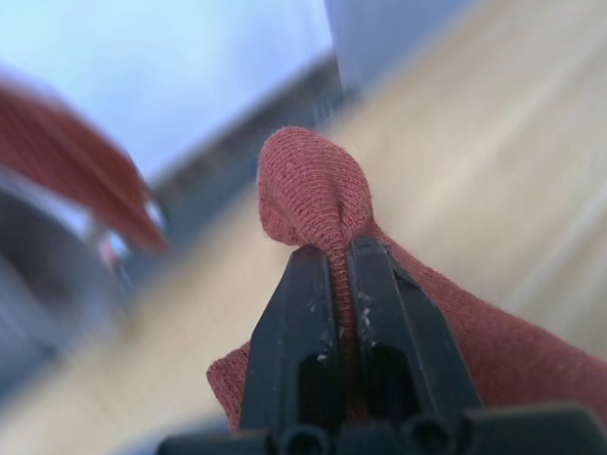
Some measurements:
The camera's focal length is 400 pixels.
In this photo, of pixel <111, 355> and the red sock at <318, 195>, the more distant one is pixel <111, 355>.
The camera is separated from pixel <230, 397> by 0.077 metres.
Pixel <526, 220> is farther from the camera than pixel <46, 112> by 0.028 metres.
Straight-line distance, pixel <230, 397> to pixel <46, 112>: 0.089 metres.
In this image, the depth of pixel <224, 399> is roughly 0.079 metres.
